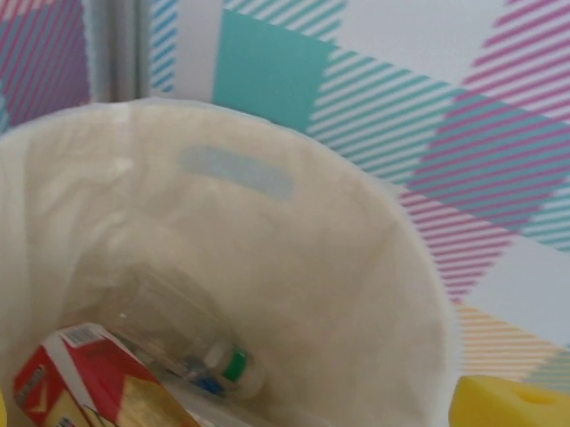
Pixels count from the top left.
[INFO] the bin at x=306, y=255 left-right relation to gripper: right
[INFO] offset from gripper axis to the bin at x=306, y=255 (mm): right 60, down 86
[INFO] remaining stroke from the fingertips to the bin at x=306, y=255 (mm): 217
